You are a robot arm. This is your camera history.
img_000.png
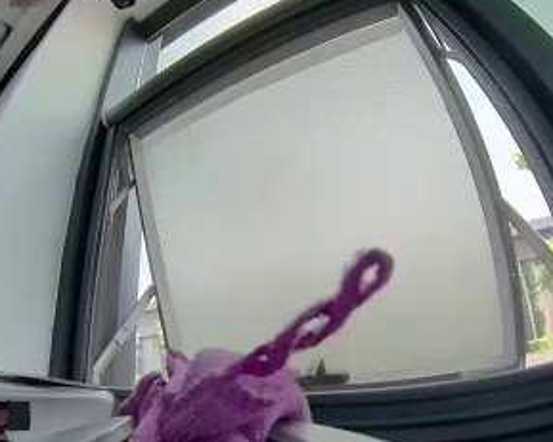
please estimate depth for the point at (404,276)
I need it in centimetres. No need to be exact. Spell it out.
fifty-five centimetres

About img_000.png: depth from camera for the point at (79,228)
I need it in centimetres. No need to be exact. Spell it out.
fifty-eight centimetres

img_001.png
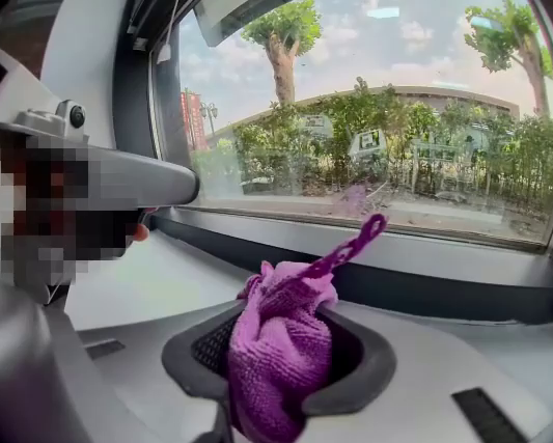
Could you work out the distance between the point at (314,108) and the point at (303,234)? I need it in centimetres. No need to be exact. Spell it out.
seventeen centimetres

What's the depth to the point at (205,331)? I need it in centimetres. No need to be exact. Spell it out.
six centimetres

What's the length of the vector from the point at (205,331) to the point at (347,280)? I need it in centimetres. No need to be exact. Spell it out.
twelve centimetres

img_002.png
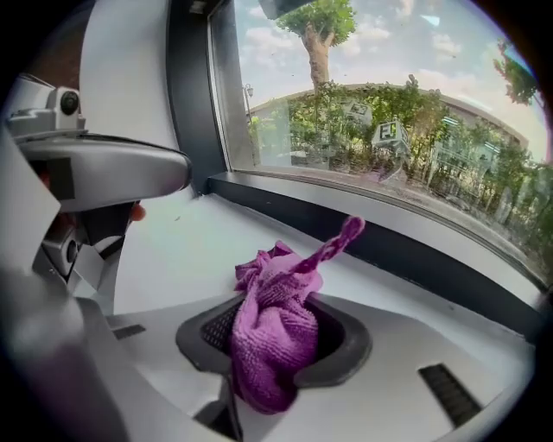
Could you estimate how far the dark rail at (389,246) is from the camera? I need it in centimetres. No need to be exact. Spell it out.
eleven centimetres

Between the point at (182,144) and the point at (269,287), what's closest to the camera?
the point at (269,287)

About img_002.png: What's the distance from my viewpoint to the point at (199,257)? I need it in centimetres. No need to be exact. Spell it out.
eighteen centimetres

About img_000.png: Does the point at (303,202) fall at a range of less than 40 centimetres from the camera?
no

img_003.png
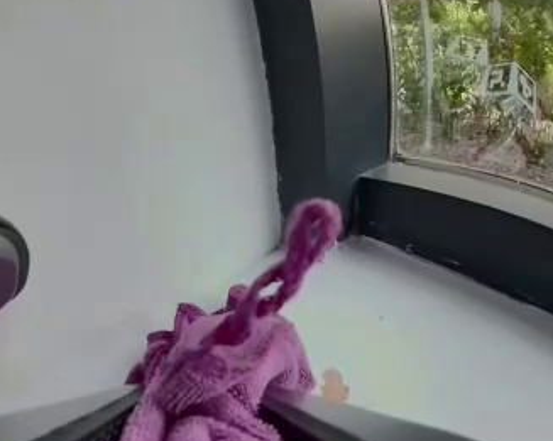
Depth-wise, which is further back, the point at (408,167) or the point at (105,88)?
the point at (408,167)

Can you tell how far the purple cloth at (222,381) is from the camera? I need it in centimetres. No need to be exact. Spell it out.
seven centimetres

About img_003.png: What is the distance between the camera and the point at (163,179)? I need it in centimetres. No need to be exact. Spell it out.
thirteen centimetres

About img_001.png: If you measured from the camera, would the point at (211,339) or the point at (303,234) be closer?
the point at (211,339)

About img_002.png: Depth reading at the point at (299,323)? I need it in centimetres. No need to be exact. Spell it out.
six centimetres

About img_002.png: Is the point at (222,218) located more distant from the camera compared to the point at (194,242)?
yes

